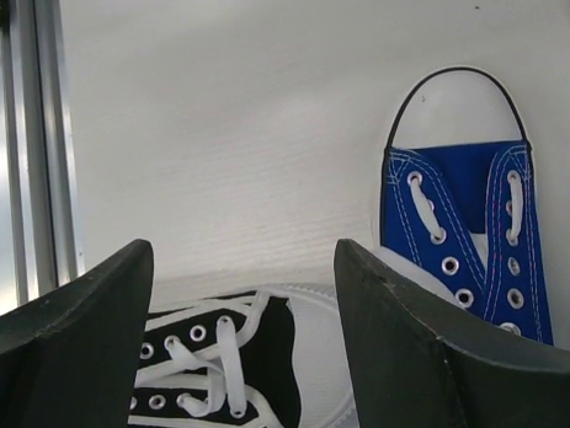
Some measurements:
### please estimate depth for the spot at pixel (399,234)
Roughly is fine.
28 centimetres.

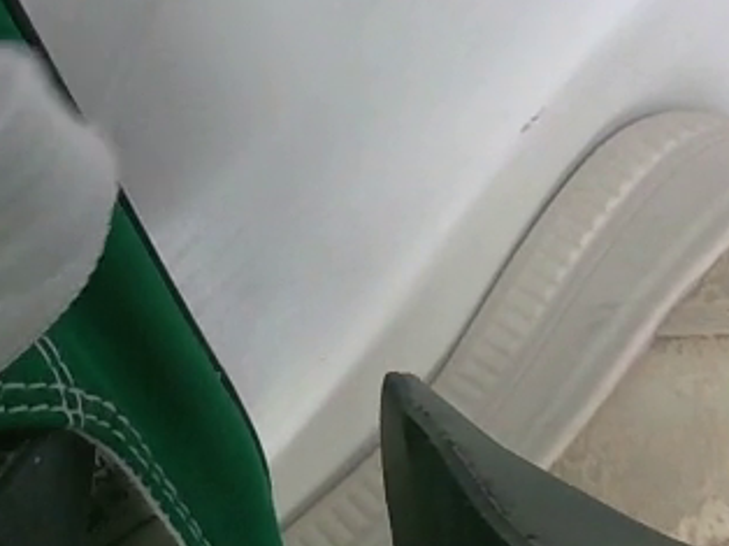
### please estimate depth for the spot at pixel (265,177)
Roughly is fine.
19 centimetres.

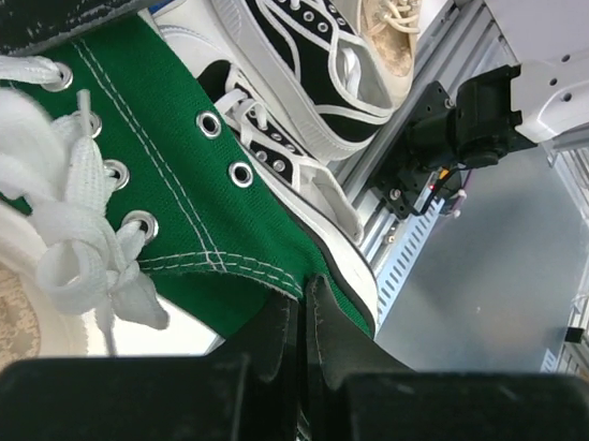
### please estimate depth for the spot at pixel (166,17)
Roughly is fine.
36 centimetres.

